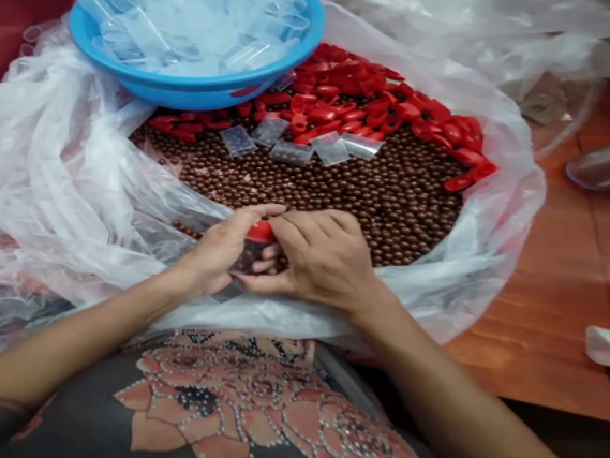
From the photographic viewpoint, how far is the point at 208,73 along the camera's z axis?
0.389m

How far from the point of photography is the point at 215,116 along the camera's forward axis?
1.457ft

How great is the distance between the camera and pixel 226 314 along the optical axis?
333mm

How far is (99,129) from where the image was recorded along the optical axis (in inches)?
12.43

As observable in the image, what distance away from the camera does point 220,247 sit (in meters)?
0.287

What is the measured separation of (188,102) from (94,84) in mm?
123

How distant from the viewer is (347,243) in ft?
1.069

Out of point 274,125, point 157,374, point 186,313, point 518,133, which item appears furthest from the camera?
point 274,125

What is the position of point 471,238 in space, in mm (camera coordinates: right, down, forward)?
(175, 9, 475)

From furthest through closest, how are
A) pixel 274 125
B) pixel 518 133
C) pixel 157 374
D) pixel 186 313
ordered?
pixel 274 125 > pixel 518 133 > pixel 186 313 > pixel 157 374

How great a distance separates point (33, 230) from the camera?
30.8cm

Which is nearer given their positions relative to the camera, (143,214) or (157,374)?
(157,374)

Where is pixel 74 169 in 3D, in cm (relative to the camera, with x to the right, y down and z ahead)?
(-24.8, -8.3, 30.7)

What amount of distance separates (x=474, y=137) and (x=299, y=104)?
0.231m

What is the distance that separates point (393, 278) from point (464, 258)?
0.285 feet

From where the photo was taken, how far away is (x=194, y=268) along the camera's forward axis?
0.911 ft

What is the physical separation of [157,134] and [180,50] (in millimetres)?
152

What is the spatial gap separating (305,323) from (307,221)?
0.132 m

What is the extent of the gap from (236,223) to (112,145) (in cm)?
18.9

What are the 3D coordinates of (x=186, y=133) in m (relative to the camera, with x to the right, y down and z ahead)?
(-0.160, -0.175, 0.433)

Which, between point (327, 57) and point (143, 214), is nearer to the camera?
point (143, 214)

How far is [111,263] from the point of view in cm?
32.2
